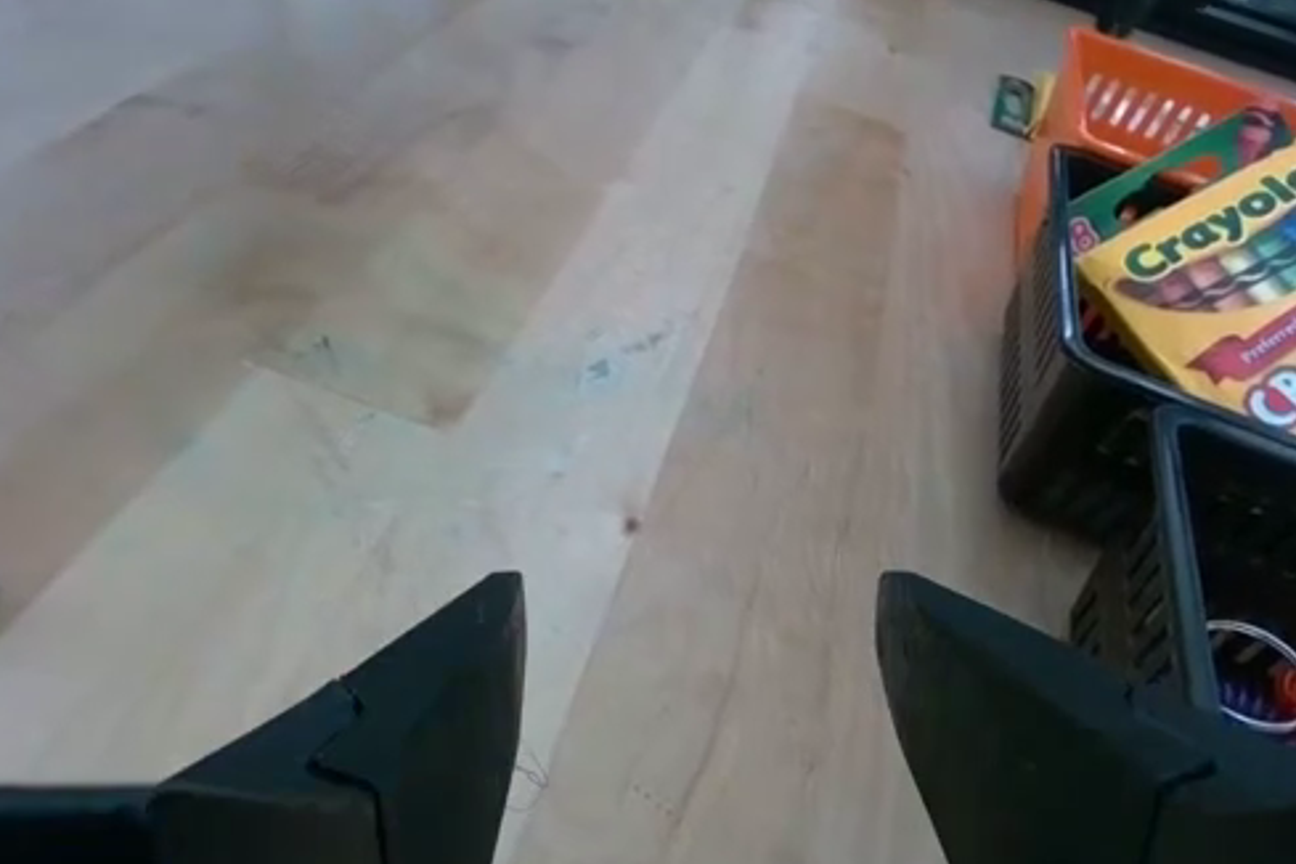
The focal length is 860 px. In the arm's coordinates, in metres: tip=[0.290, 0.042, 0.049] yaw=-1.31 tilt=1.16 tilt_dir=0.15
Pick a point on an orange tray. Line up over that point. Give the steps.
Orange tray: pixel (1133, 99)
Spot straight below the gripper: (604, 792)
Error right in the picture: about 0.184 m
Error up in the picture: about 0.253 m
Picture right, in the arm's axes = (cos(yaw), sin(yaw)) = (cos(-1.31), sin(-1.31)) = (0.258, -0.966)
Picture up, in the arm's axes = (-sin(yaw), cos(yaw)) = (0.966, 0.258)
Move = error right * picture right + error up * picture up = 0.184 * (0.258, -0.966) + 0.253 * (0.966, 0.258) = (0.292, -0.112) m
Target = tip + move = (0.290, 0.042) + (0.292, -0.112) = (0.582, -0.070) m
Length of the move = sqrt(0.292^2 + (-0.112)^2) = 0.313 m
Already lined up (within 0.02 m)? 0.313 >= 0.02, so no
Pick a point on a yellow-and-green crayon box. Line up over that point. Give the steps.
Yellow-and-green crayon box: pixel (1276, 287)
Spot straight below the gripper: (604, 792)
Error right in the picture: about 0.150 m
Error up in the picture: about 0.109 m
Picture right, in the arm's axes = (cos(yaw), sin(yaw)) = (cos(-1.31), sin(-1.31)) = (0.258, -0.966)
Picture up, in the arm's axes = (-sin(yaw), cos(yaw)) = (0.966, 0.258)
Move = error right * picture right + error up * picture up = 0.150 * (0.258, -0.966) + 0.109 * (0.966, 0.258) = (0.144, -0.117) m
Target = tip + move = (0.290, 0.042) + (0.144, -0.117) = (0.434, -0.075) m
Length of the move = sqrt(0.144^2 + (-0.117)^2) = 0.186 m
Already lined up (within 0.02 m)? 0.186 >= 0.02, so no
